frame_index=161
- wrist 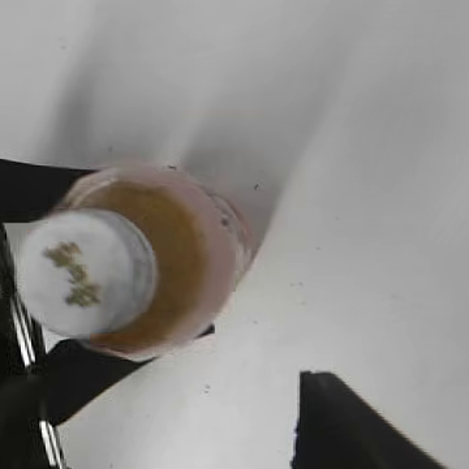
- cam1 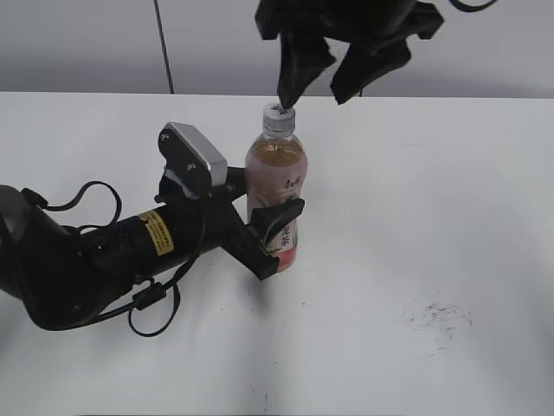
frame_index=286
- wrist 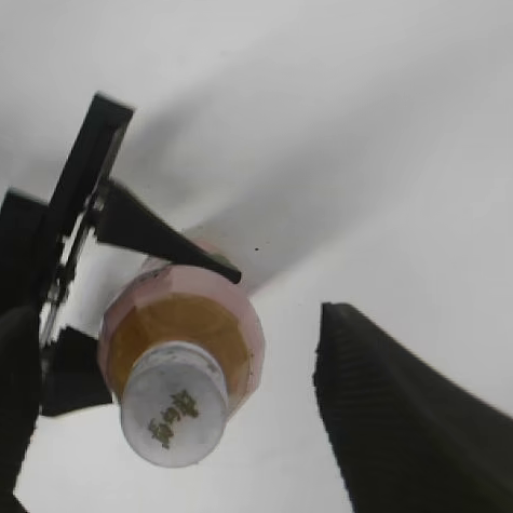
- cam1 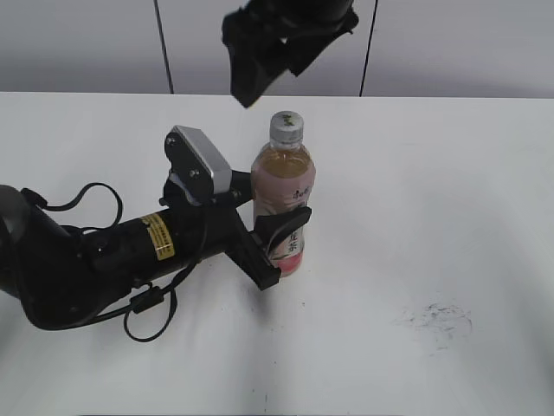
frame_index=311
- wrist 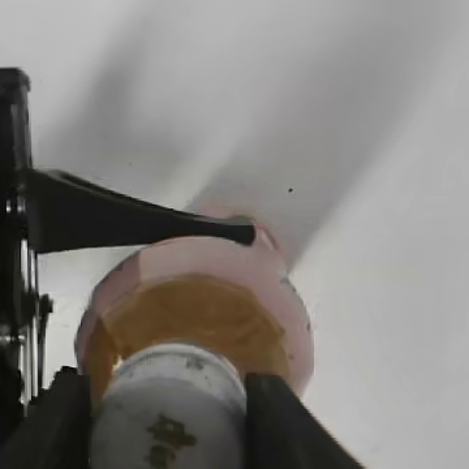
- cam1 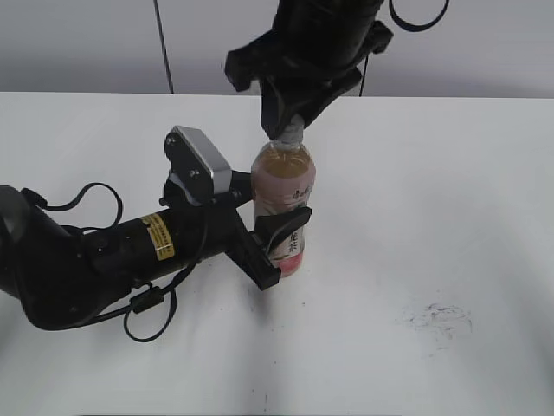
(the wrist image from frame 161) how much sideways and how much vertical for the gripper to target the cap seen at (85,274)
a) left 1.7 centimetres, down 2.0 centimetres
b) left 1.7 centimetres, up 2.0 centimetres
b)
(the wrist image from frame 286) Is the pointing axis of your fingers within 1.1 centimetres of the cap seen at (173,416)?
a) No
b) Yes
a)
